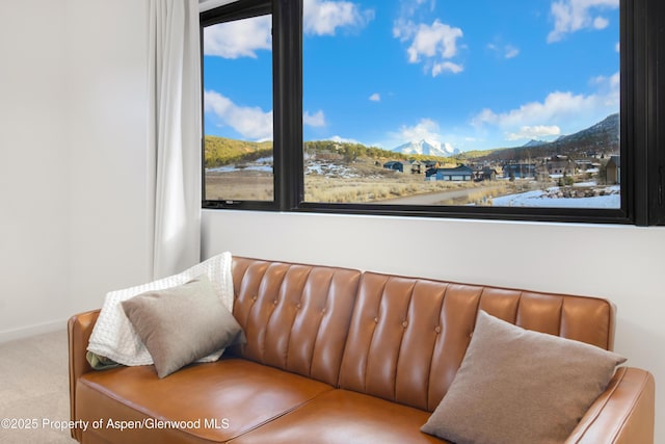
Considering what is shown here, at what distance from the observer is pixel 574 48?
210 cm

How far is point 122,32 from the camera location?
369 centimetres

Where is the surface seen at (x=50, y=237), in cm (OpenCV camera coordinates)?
(-228, 13, 405)

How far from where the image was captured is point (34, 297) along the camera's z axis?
3957 millimetres

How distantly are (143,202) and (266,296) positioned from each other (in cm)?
171

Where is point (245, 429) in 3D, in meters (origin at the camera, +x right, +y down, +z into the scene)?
(-0.28, 0.66, 1.59)

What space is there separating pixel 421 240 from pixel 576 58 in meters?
1.00

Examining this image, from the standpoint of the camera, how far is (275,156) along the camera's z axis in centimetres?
301

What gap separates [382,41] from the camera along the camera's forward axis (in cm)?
263

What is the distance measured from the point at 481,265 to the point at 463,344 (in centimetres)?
50

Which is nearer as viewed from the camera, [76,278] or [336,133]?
[336,133]

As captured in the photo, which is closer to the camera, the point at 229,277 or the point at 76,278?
the point at 229,277

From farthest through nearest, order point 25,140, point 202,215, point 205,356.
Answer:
point 25,140 → point 202,215 → point 205,356

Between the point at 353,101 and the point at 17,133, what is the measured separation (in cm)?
270

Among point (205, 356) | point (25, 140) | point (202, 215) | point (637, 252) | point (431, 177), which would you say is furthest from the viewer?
point (25, 140)

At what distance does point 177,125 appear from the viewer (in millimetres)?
3080

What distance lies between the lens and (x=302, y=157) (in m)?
2.97

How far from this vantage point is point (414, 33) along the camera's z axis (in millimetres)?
2520

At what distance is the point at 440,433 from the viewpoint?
149 cm

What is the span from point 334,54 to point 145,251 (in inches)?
75.0

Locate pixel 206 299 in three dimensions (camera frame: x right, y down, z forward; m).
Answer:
(-0.57, 0.35, 2.27)

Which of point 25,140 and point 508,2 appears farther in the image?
point 25,140

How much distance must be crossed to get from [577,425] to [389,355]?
0.72m
